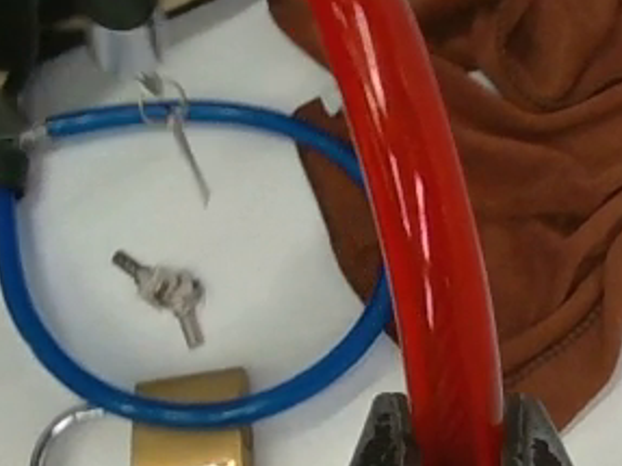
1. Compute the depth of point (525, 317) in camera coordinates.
It's 16.5 inches away.
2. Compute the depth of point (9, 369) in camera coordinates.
It's 18.8 inches away.
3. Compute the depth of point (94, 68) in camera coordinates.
It's 21.8 inches away.
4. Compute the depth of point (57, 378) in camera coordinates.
It's 18.5 inches away.
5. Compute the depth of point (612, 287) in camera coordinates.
It's 15.9 inches away.
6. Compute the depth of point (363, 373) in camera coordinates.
It's 17.0 inches away.
